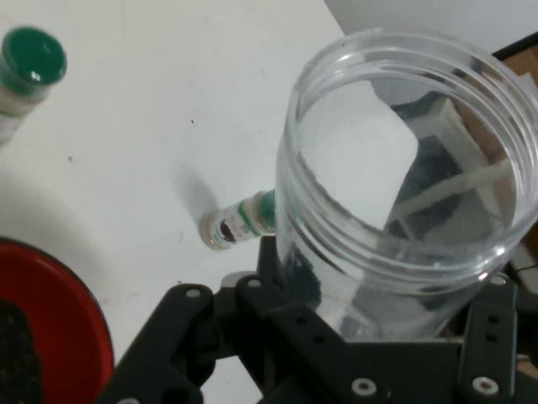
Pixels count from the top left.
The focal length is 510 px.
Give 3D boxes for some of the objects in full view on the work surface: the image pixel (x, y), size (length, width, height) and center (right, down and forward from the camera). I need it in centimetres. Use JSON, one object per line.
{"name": "spice bottle", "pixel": [254, 216], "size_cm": [3.6, 1.4, 9.1], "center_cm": [-3.0, 2.0, 44.8]}

